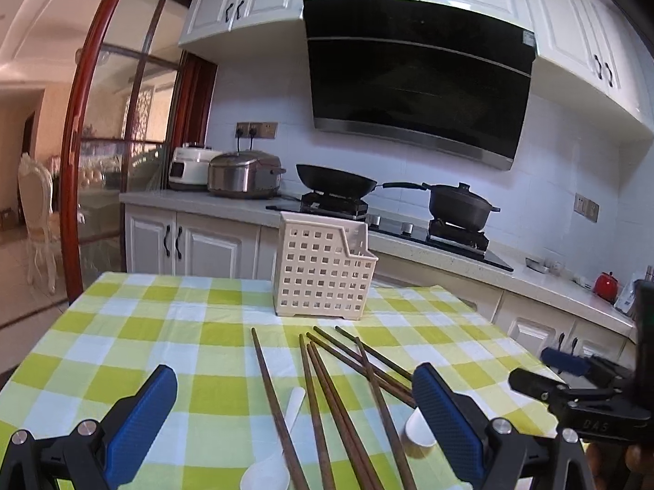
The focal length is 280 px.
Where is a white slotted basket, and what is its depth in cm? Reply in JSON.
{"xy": [325, 264], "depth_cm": 40.7}
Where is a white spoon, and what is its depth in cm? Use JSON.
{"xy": [417, 430], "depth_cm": 23.2}
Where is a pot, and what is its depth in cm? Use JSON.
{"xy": [243, 174], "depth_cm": 107.6}
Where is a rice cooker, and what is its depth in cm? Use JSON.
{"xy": [187, 172], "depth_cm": 121.8}
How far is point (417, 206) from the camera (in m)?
1.167
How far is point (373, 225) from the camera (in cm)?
81.9
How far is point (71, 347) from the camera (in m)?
0.265
